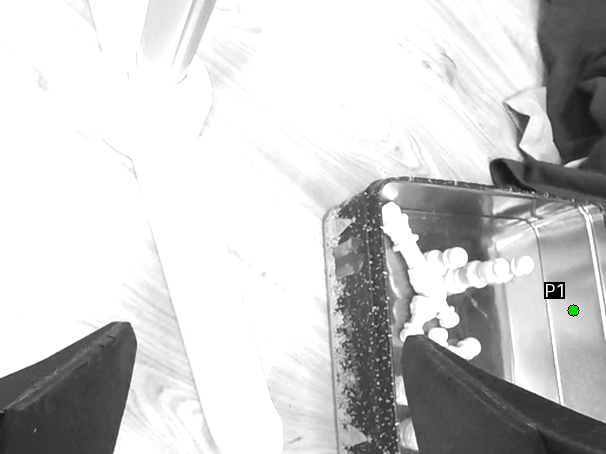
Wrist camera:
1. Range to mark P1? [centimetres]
33.0 centimeters
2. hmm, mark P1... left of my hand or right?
Right
